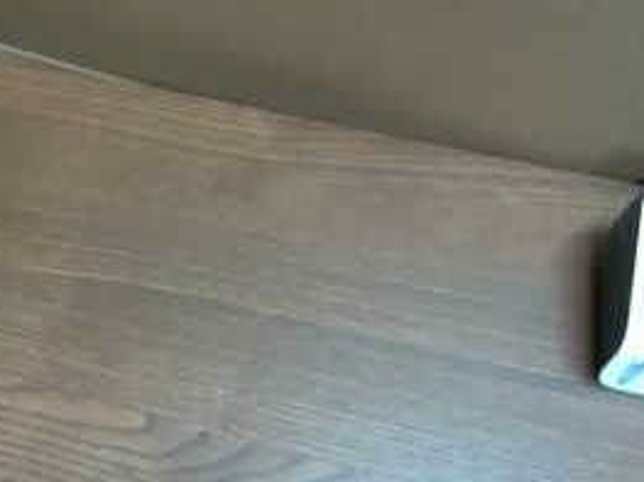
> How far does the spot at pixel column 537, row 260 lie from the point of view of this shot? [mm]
about 595 mm
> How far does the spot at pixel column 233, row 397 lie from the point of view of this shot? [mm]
about 517 mm
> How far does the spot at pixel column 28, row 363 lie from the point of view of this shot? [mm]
about 507 mm
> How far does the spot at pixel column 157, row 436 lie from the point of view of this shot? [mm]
about 498 mm
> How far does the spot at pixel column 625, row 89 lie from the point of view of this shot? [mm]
about 562 mm
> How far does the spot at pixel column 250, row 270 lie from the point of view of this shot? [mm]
about 562 mm
